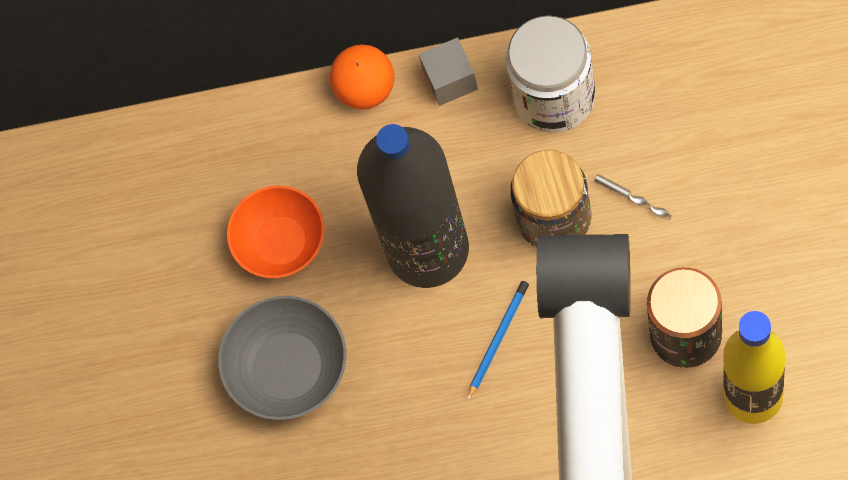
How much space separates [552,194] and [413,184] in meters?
0.20

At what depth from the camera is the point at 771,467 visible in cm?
272.6

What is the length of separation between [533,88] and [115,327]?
1.672ft

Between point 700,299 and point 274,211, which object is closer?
point 700,299

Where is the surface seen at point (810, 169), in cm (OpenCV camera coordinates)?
(40.4, -7.4, 282.8)

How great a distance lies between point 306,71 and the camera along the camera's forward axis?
2.93 metres

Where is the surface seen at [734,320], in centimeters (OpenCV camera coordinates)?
(31.9, 8.3, 278.2)

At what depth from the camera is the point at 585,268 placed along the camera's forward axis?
6.993 feet

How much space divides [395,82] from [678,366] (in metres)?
0.44

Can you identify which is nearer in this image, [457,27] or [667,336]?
[667,336]

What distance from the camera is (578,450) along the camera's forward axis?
83.98 inches

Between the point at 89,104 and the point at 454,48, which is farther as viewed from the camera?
the point at 89,104

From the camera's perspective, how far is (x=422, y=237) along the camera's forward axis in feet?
8.82

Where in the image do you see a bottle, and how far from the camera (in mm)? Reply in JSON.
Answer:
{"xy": [754, 370], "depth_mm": 2596}

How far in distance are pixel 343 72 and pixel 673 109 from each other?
35.2 centimetres

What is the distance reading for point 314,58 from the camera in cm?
352.7

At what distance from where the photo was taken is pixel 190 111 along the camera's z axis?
9.606 feet

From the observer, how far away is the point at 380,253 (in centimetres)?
284.9
